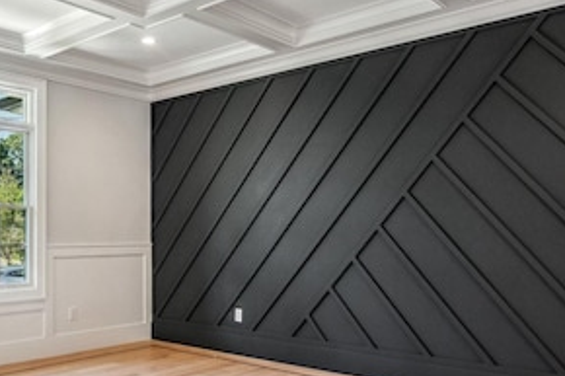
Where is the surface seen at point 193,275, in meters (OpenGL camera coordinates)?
(-0.88, -0.86, -5.43)

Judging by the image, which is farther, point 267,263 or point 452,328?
point 267,263

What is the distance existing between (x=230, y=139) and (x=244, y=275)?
1260mm

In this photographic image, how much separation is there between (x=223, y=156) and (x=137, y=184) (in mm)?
1023

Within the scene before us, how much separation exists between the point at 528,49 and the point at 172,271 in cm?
349

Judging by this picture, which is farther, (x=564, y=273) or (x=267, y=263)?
(x=267, y=263)

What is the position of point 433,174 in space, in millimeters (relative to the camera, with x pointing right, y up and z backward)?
(1009, 76, -4251)

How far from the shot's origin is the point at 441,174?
166 inches

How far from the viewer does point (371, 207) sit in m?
4.47

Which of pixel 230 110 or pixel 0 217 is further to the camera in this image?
pixel 230 110

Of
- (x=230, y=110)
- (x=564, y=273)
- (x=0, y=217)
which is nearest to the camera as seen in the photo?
(x=564, y=273)

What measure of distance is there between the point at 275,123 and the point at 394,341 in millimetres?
2050

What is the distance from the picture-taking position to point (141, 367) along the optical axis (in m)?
4.50

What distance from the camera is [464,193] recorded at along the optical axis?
4.12 m

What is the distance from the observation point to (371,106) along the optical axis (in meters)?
4.56

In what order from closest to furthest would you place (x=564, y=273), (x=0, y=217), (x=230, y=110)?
(x=564, y=273) < (x=0, y=217) < (x=230, y=110)

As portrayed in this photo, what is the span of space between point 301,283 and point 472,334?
1346mm

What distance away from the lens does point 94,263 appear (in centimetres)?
518

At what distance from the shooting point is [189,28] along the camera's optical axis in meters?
4.44

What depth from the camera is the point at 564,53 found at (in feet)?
12.8

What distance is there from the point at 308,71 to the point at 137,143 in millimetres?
1926

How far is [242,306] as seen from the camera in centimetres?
506

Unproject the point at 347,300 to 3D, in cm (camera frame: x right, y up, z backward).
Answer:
(47, -89, -450)
